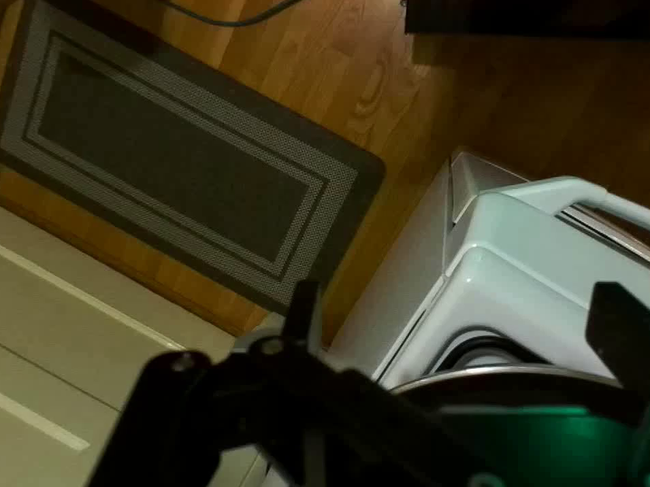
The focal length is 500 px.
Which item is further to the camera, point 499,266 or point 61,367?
point 61,367

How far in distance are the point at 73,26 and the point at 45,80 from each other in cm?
16.5

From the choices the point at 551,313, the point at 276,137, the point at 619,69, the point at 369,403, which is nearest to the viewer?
the point at 369,403

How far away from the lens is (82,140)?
138.8 centimetres

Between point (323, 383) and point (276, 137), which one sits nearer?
point (323, 383)

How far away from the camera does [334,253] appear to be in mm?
1276

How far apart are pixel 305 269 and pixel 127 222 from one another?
51.4 centimetres

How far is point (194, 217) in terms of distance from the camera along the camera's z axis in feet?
4.452

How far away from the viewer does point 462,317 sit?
0.288 meters

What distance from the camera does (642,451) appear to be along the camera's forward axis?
0.076 m

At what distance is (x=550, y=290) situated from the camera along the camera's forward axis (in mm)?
294

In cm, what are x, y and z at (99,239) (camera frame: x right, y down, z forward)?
(-62.7, -1.2, 144.5)

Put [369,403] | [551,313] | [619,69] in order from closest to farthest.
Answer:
[369,403], [551,313], [619,69]

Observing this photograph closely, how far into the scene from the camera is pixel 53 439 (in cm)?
89.7

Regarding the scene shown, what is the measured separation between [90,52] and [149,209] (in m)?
0.421

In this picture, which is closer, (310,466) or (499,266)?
(310,466)

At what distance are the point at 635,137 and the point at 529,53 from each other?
293 mm

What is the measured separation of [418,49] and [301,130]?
33.2cm

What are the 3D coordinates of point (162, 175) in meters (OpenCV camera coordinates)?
(-0.426, -0.180, 1.351)

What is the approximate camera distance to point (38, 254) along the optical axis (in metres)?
1.366

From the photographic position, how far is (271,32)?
1.193 meters

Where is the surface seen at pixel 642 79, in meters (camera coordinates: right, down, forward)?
(0.669, -0.345, 1.013)

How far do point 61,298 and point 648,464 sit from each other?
54.05 inches
